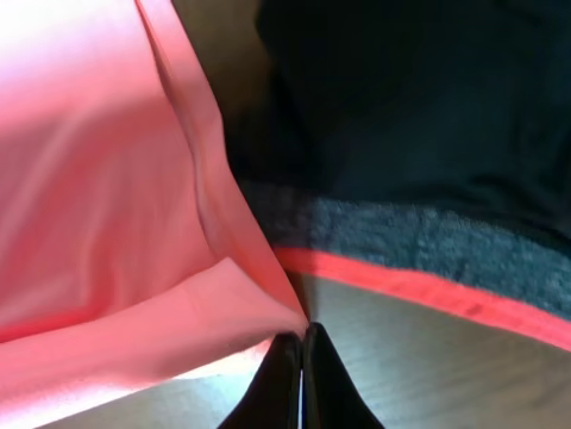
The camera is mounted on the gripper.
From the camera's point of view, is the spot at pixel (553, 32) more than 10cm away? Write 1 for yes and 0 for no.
1

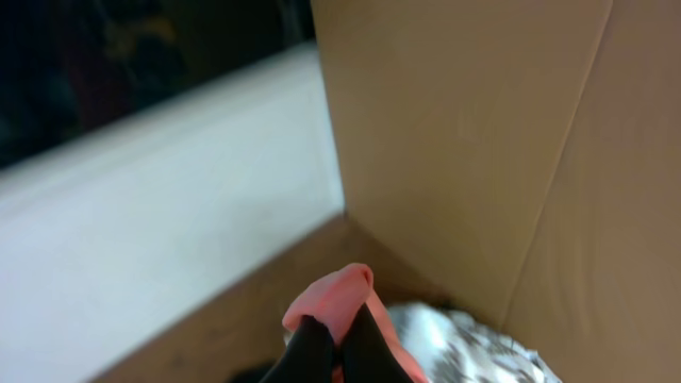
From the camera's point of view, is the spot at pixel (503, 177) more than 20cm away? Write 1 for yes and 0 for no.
1

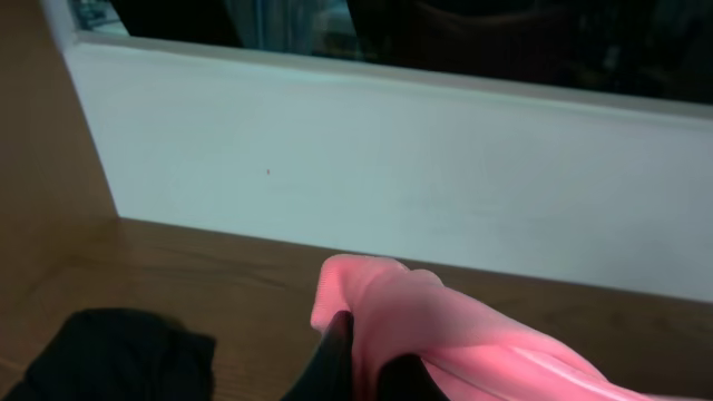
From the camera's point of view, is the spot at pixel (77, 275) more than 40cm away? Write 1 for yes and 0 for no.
1

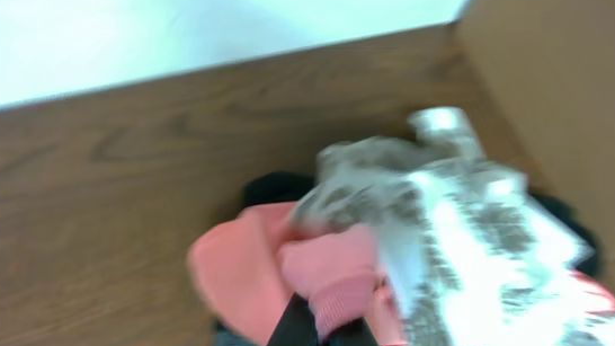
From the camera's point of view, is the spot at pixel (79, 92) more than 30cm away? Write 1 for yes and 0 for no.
1

